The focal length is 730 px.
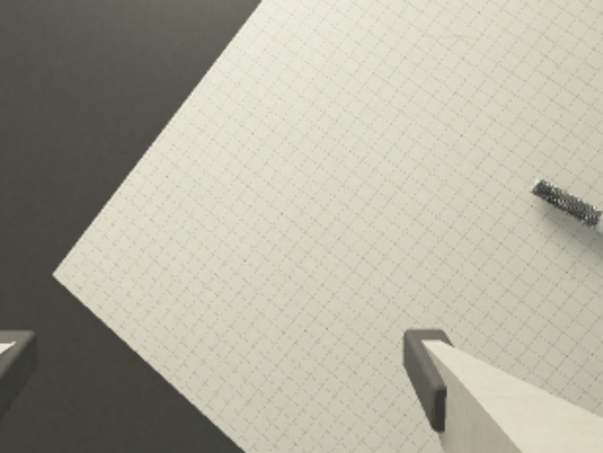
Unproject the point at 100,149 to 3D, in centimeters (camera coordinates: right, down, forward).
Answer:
(-11.6, -4.4, 41.0)

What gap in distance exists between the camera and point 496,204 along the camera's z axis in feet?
1.23

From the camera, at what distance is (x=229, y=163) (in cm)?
39.8

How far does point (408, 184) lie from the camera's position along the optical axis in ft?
1.25

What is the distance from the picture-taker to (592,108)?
1.218 ft

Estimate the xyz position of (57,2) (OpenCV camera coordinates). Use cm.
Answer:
(-14.6, -13.3, 42.1)

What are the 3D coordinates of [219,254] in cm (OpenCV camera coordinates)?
(-4.5, 1.5, 39.5)

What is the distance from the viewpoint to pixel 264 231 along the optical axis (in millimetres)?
392

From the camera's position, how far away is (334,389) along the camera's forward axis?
1.251 feet

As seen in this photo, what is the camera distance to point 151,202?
40.3 cm

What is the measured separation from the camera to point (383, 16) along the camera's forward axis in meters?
0.39

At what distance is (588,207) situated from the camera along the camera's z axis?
1.176 feet
